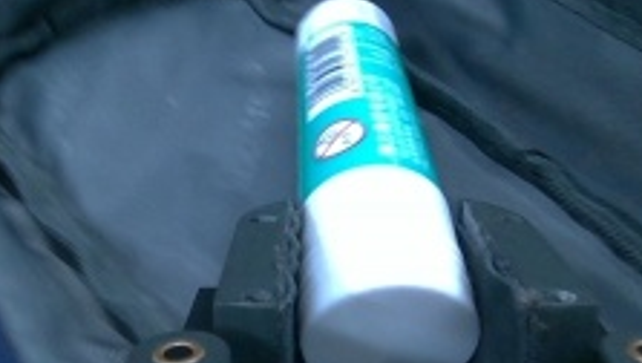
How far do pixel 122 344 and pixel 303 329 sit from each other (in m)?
0.055

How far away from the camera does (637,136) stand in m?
0.121

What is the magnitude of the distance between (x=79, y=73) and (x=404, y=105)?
0.092 metres

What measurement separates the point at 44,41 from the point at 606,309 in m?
0.151

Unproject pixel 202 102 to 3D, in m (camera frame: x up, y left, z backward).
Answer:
(0.021, 0.031, -0.167)

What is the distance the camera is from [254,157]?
157 millimetres

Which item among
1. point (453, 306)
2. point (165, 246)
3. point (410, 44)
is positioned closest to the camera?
point (453, 306)

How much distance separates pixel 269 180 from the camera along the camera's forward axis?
15.3 cm

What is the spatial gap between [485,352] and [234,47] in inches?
4.74

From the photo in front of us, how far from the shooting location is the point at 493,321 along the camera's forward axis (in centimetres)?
8.1

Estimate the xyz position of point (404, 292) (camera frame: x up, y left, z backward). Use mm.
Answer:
(-15, -11, -83)

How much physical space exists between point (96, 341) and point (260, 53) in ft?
0.297

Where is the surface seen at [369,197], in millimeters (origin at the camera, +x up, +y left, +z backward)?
(-3, -7, -95)

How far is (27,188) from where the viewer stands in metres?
0.143

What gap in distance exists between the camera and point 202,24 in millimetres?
181

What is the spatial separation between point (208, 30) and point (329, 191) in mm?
98

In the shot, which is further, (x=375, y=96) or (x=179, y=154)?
(x=179, y=154)

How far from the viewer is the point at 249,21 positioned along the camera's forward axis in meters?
0.182

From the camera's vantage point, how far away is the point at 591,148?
0.130m

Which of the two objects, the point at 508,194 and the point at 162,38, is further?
the point at 162,38

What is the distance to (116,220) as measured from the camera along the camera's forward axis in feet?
0.470

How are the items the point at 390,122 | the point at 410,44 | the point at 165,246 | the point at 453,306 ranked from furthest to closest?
the point at 410,44 > the point at 165,246 > the point at 390,122 > the point at 453,306

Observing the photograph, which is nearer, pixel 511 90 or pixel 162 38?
pixel 511 90
